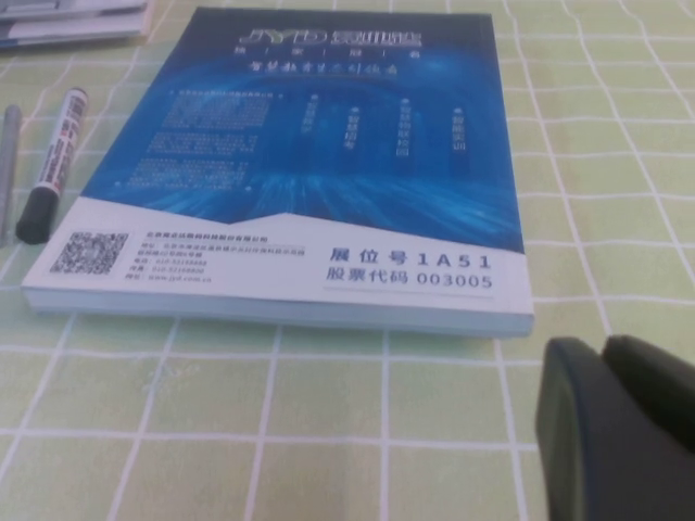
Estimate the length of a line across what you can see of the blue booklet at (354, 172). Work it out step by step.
Real span ≈ 21.0 cm
Edges: (97, 166), (513, 176)
Apparent span = √((513 - 97)² + (176 - 166)²) = 416 px
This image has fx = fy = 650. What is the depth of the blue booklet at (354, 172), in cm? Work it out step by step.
Distance = focal length × real span / apparent span = 650 × 21.0 / 416 = 32.8 cm
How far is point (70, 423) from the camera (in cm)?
26.4
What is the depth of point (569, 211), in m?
0.349
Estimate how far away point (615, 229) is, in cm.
33.7
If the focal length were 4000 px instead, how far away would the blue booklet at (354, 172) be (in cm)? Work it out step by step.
Distance = focal length × real span / apparent span = 4000 × 21.0 / 416 = 201.9 cm
